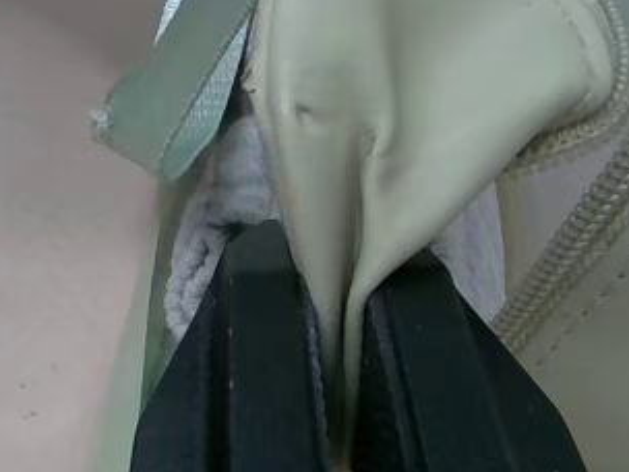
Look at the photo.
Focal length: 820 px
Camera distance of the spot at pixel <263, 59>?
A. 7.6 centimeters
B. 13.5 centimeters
A
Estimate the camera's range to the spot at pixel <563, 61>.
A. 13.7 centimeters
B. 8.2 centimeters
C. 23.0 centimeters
B
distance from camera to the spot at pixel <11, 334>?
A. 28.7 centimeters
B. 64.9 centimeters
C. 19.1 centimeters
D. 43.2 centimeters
C
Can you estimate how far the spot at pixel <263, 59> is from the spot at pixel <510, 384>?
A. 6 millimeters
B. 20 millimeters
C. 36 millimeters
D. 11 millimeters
C
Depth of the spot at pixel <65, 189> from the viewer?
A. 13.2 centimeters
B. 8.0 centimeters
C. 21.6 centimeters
C
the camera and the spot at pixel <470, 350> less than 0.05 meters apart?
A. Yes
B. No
B
